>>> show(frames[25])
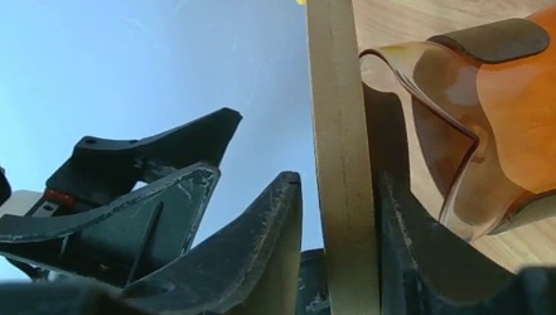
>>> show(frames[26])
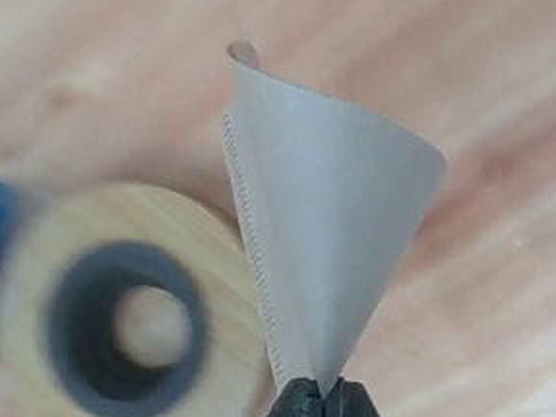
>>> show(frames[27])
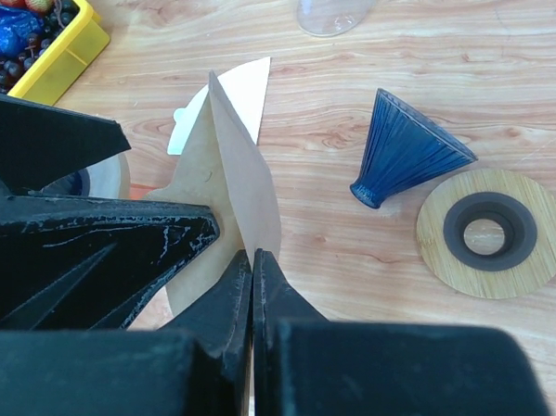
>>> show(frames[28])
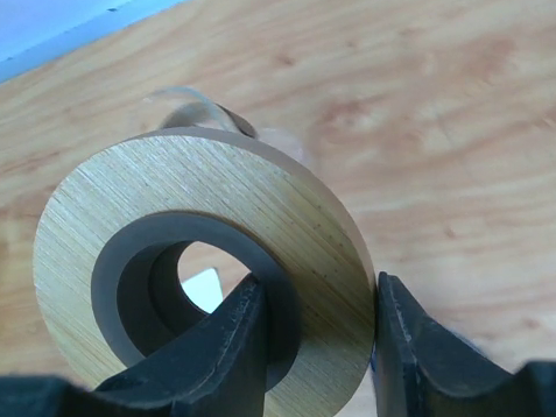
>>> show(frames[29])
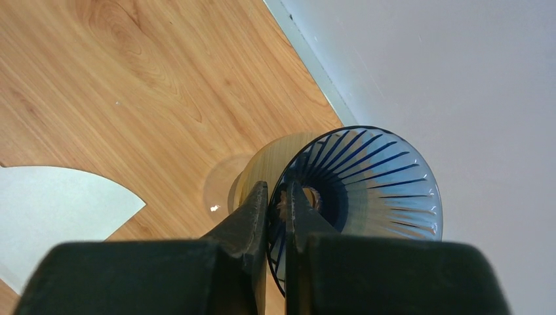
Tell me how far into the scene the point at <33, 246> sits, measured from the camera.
about 24.0cm
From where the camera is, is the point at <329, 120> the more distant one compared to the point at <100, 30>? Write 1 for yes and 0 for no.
1
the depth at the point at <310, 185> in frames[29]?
about 16.6cm
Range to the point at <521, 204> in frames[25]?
about 16.0cm
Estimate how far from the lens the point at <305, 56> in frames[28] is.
about 41.5cm
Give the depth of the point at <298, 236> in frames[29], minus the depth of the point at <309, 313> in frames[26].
-5.0cm
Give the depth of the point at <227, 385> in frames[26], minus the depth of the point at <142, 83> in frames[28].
-21.2cm
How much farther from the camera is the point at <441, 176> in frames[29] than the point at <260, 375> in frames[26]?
7.7cm
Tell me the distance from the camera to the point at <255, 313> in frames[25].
about 7.9cm
